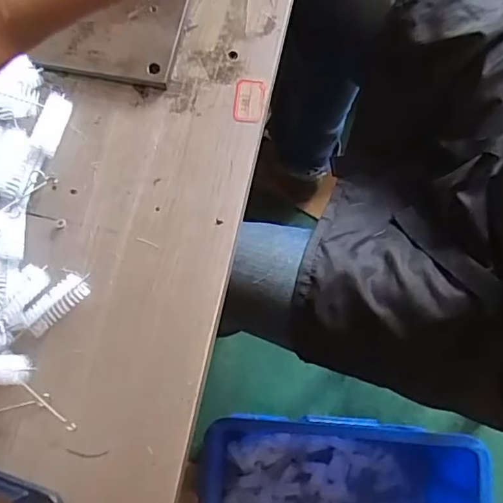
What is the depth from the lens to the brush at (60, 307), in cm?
37.3
